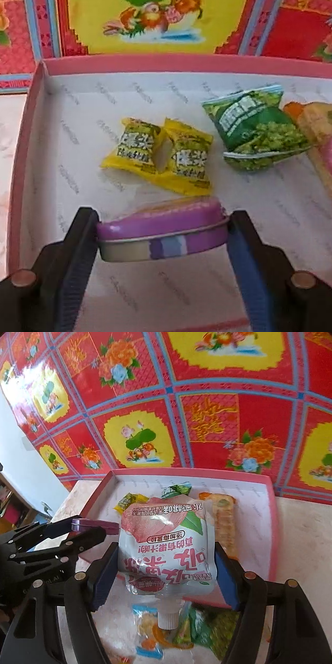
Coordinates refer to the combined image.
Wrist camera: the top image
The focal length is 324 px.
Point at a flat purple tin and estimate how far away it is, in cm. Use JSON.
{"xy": [160, 238], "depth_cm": 10.0}
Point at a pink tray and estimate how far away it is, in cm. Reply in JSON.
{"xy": [17, 189], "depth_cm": 15.2}
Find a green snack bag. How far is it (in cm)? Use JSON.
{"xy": [253, 129], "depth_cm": 19.5}
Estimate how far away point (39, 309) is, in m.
0.067
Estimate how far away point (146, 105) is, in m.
0.231
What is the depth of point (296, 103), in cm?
22.8
